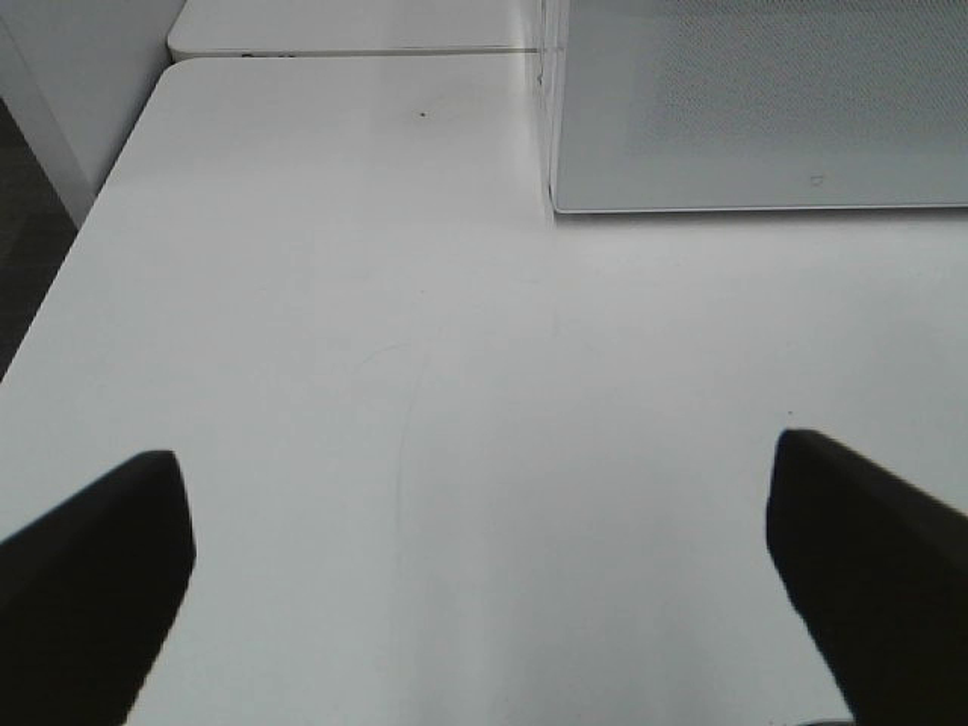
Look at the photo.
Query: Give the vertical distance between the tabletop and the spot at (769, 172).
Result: Around 1.7 in
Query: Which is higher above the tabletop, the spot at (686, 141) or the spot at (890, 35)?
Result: The spot at (890, 35)
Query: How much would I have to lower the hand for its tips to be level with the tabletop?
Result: Around 9.8 in
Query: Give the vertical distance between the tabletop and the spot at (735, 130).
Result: Around 3.1 in
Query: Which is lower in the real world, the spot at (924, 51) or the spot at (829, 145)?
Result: The spot at (829, 145)
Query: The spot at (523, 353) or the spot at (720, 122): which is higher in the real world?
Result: The spot at (720, 122)
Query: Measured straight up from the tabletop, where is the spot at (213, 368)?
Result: Around 0.0 in
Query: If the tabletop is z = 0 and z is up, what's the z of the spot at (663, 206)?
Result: Around 0.7 in
